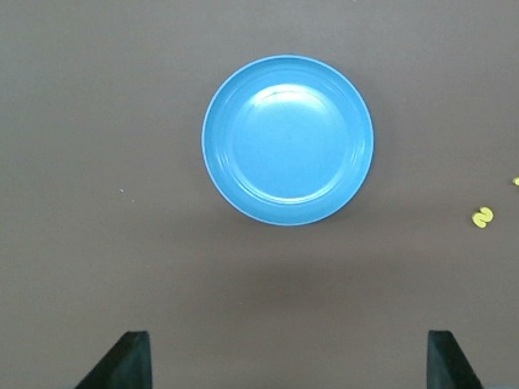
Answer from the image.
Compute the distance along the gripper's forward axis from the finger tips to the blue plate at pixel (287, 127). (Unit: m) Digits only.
0.401
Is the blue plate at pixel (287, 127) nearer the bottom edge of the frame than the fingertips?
no
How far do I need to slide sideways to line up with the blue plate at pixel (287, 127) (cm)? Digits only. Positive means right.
-2.9
